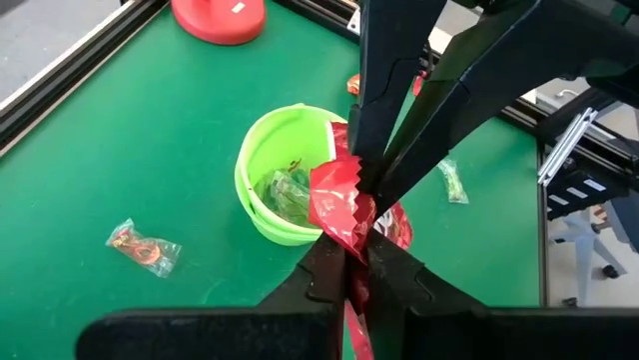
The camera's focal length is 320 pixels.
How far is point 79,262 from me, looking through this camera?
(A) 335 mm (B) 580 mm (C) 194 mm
(A) 335 mm
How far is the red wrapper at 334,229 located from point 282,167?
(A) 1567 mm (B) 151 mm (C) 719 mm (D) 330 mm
(D) 330 mm
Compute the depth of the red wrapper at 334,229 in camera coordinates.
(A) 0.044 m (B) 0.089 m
(B) 0.089 m
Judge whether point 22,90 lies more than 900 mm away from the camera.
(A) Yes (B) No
(B) No
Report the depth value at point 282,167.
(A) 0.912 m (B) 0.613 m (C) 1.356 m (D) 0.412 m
(D) 0.412 m
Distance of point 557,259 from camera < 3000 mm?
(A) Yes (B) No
(A) Yes
